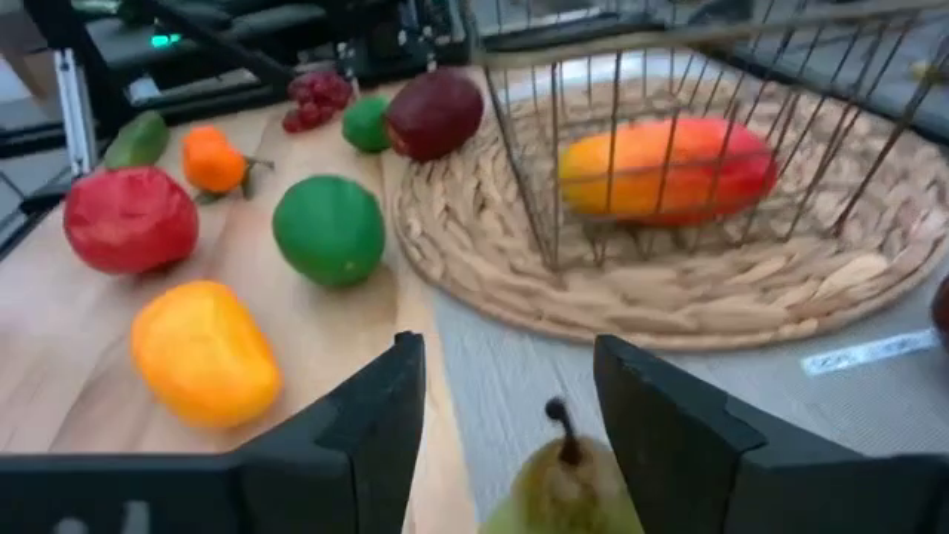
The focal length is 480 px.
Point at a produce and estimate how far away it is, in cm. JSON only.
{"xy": [205, 364], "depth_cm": 20.7}
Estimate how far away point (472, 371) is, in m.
0.247
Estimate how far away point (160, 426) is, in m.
0.245
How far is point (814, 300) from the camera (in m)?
0.237
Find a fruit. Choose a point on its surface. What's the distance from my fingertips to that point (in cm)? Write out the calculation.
Where the fingertips would meet: pixel (517, 352), depth ~ 10.9 cm
Fruit: pixel (328, 214), depth ~ 28.0 cm
Forward = object depth - fingertip depth = 28.0 - 10.9 = 17.1 cm
Right of the fingertips ~ -9.4 cm
Down from the fingertips ~ -5.1 cm
Total distance = sqrt(forward**2 + right**2 + down**2) = sqrt(17.1**2 + (-9.4)**2 + (-5.1)**2) = 20.2 cm
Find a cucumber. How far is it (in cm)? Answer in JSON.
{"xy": [137, 149], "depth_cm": 51.3}
